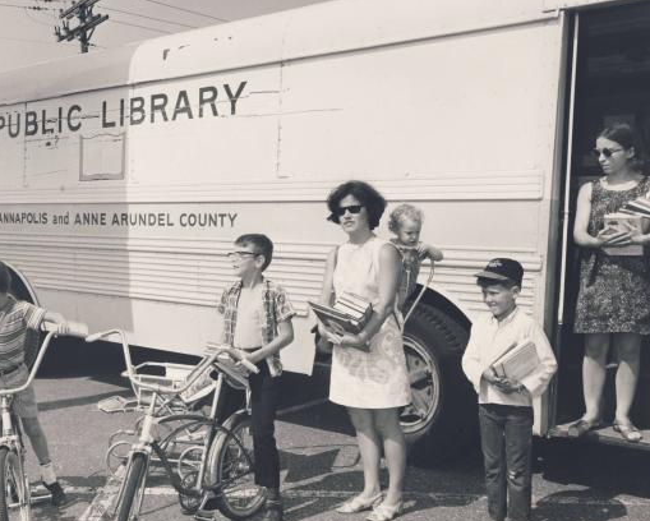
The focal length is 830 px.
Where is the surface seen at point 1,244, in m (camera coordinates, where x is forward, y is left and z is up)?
(7.44, 2.84, 0.14)

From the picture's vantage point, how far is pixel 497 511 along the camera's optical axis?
12.1 feet

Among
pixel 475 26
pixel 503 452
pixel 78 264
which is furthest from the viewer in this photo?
pixel 78 264

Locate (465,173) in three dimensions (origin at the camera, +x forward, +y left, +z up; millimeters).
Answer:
(4457, -758, 472)

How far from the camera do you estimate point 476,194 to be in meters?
4.41

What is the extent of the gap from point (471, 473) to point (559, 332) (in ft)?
3.20

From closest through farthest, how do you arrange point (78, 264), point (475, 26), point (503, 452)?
point (503, 452), point (475, 26), point (78, 264)

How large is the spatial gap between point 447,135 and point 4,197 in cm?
446

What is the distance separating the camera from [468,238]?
4.48 meters

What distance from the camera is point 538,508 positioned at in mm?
4093

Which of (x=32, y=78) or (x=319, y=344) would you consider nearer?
(x=319, y=344)

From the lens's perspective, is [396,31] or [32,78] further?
[32,78]

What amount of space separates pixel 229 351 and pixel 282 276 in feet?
5.70

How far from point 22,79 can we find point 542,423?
5.31m

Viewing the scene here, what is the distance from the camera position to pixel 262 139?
17.6ft

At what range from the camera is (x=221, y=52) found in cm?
560

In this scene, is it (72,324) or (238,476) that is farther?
(72,324)

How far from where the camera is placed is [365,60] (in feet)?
15.9

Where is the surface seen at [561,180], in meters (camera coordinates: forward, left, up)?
(4.20, -1.21, 0.41)

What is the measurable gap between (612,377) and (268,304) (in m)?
2.32

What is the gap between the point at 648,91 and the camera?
18.6 feet

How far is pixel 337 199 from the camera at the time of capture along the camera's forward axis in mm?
3858

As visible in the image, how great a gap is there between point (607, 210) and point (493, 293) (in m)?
0.98
